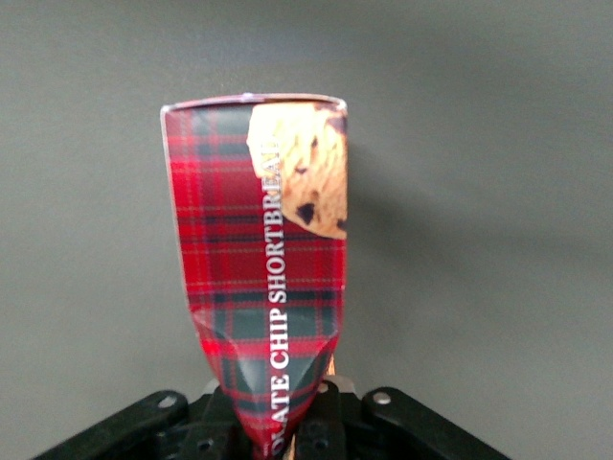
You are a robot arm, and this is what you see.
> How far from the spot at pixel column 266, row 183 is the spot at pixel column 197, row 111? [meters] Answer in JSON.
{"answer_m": 0.021}
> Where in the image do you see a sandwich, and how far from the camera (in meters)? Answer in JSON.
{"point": null, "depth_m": null}
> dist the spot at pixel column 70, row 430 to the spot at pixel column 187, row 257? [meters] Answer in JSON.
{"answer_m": 0.225}
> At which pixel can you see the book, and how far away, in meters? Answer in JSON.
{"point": null, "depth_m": null}
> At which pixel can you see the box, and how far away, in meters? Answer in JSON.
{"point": [259, 241], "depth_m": 0.083}
